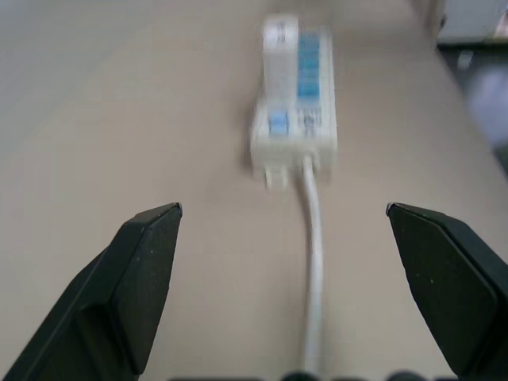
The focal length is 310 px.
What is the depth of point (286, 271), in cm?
16.6
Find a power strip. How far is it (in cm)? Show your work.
Pixel: (295, 119)
Endpoints: (258, 103), (334, 99)
Size in pixels = √((334 - 258)² + (103 - 99)²) = 76 px
True size ≈ 5.3 cm
Distance from the camera = focal length × true size / size in pixels = 310 × 5.3 / 76 = 21.6 cm
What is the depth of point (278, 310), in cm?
15.2
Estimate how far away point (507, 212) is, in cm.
18.4
